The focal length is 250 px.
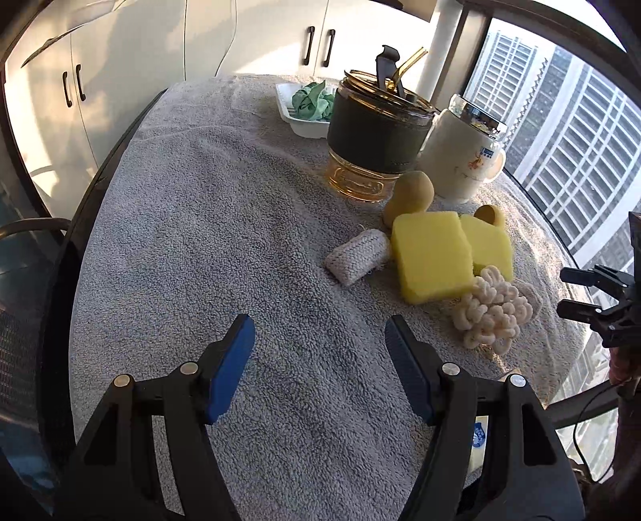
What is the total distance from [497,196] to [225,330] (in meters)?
0.412

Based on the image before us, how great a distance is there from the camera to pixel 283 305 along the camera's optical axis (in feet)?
0.510

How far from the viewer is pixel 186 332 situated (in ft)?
0.433

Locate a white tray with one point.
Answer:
(301,116)

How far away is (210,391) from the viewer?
0.065 metres

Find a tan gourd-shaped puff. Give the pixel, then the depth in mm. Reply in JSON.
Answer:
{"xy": [409, 196], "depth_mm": 184}

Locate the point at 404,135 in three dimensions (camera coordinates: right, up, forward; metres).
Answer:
(0.066, 0.092, 0.166)

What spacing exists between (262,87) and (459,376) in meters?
0.548

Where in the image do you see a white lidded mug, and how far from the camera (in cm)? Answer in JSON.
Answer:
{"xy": [461, 156], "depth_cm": 22.2}

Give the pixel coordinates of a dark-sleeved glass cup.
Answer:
(377, 132)

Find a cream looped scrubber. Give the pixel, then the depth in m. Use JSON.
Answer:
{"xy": [491, 309], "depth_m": 0.144}

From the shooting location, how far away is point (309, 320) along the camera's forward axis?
0.499 feet

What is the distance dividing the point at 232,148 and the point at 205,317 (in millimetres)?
198

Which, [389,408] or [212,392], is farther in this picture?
[389,408]

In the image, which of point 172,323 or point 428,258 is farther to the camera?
point 428,258

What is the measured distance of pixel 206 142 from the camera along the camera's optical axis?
0.836ft

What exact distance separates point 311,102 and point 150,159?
228 millimetres

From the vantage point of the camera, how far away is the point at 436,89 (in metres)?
0.662

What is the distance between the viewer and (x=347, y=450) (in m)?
0.106

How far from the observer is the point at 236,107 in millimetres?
334

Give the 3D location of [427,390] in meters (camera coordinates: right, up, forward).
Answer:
(0.035, -0.043, 0.065)

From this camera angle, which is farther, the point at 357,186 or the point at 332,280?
the point at 357,186

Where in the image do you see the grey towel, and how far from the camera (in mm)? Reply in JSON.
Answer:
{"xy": [208, 249], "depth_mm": 170}
